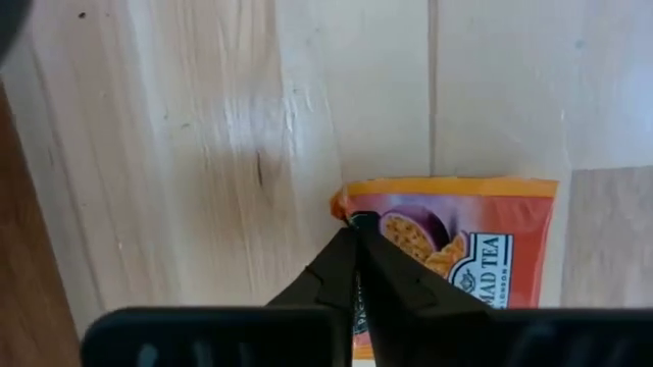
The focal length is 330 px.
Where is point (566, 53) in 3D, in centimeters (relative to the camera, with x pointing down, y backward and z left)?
(-3.5, -8.5, -6.2)

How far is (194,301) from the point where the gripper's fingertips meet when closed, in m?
0.06

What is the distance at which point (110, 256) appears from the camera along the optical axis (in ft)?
0.36

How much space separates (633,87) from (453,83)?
47 mm

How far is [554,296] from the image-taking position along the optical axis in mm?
104

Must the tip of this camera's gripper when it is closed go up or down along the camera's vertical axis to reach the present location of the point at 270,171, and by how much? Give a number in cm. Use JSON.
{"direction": "up", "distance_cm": 2.3}

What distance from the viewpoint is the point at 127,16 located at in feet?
0.29

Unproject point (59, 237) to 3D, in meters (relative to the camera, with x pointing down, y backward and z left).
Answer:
(0.017, -0.108, 0.089)

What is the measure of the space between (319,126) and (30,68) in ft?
0.28

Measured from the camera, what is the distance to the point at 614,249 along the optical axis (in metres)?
0.10

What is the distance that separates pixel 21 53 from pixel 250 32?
0.216ft

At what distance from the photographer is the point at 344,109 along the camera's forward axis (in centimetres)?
9.2

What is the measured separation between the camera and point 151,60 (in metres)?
0.09

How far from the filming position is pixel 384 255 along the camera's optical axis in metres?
0.08

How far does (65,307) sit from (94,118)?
2.74 inches

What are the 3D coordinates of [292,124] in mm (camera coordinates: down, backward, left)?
(-18, -94, 10)

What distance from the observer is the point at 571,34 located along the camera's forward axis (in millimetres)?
84

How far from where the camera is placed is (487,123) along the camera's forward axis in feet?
0.30

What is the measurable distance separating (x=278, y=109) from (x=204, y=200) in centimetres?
3.6

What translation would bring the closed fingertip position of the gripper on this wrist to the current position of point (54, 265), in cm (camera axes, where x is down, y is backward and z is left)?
(0.8, -0.1, 10.3)

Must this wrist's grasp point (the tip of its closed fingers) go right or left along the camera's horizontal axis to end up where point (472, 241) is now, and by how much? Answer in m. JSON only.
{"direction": "right", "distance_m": 0.031}

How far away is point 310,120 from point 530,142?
0.06 meters
